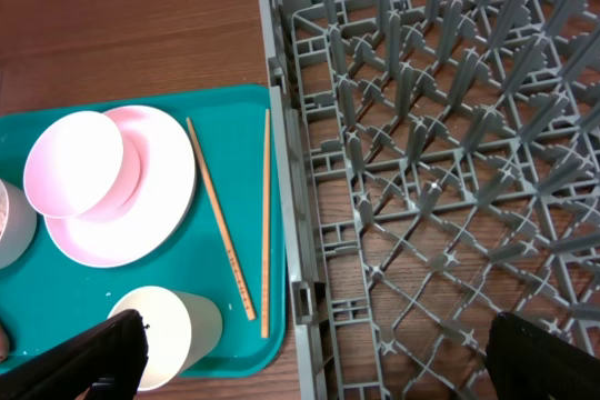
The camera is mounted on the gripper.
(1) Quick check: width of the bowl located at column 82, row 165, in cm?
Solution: 11.4
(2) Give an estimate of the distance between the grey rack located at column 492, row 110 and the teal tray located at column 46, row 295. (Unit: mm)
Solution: 486
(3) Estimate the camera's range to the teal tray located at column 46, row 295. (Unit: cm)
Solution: 40.0
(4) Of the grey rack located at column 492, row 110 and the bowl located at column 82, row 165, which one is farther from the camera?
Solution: bowl
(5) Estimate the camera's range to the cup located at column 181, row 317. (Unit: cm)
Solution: 27.6
